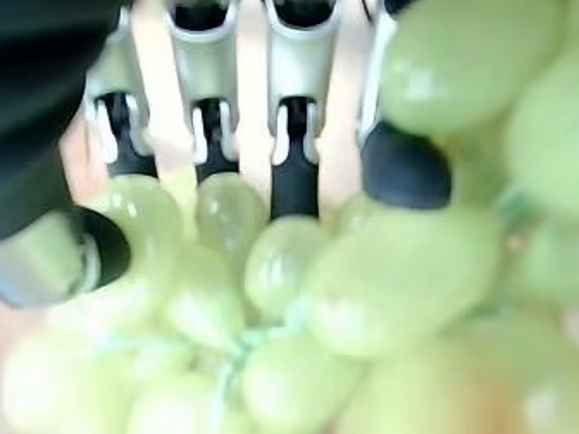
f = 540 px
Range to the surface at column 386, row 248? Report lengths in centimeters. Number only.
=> 9.1
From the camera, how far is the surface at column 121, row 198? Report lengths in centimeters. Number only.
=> 11.1
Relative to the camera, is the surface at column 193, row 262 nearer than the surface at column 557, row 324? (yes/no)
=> No.
